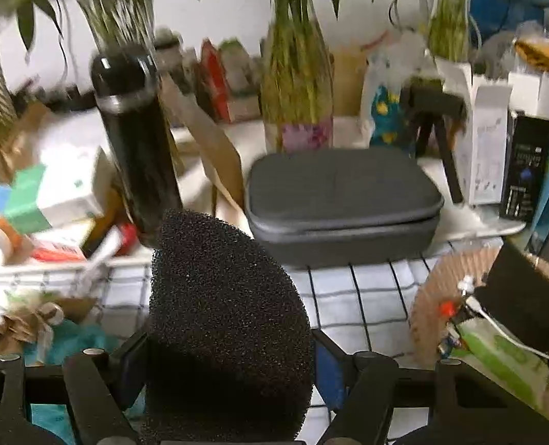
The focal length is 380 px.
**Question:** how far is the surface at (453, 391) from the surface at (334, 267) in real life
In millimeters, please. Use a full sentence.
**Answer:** The estimated distance from the surface at (453, 391) to the surface at (334, 267) is 350mm.

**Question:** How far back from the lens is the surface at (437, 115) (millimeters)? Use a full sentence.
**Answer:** The camera sees the surface at (437, 115) at a depth of 463mm.

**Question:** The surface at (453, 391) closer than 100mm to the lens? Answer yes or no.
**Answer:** Yes.

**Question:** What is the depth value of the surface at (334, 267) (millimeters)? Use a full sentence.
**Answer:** The z-distance from the camera to the surface at (334, 267) is 424mm.

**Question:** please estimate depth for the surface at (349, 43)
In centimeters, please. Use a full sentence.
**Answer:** Looking through the camera, the surface at (349, 43) is about 92.8cm away.

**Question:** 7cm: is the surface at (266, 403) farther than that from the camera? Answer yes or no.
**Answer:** Yes.

